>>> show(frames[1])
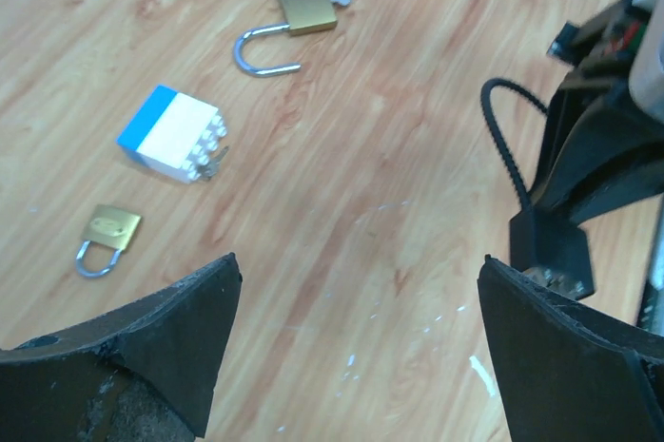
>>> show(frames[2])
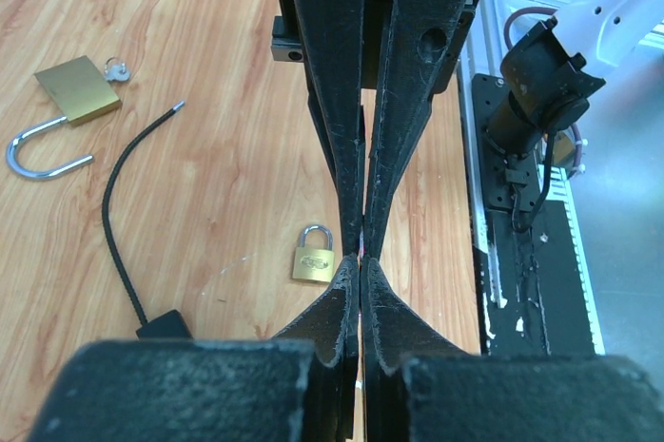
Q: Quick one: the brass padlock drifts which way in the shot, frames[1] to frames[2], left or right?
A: right
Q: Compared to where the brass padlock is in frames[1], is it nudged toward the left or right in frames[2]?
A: right
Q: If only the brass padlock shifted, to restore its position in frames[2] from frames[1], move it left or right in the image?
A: right
